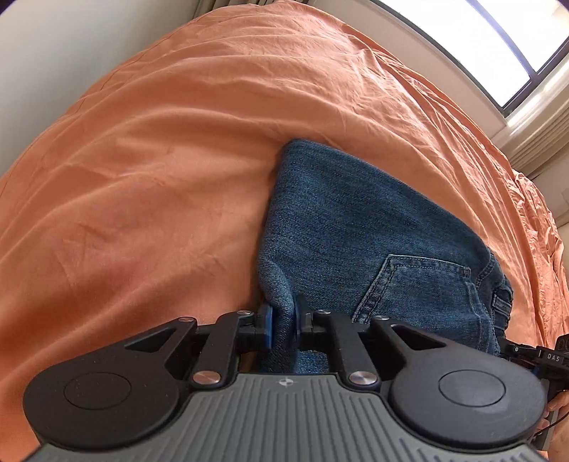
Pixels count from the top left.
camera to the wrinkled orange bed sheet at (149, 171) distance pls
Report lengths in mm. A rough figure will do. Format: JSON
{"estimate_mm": 139}
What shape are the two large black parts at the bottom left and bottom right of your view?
They are rounded, like thick discs.
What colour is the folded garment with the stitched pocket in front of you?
Dark navy blue
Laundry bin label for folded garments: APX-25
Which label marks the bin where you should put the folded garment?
The folded garment should go in the bin labelled APX-25.
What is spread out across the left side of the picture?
A wrinkled cloth sheet
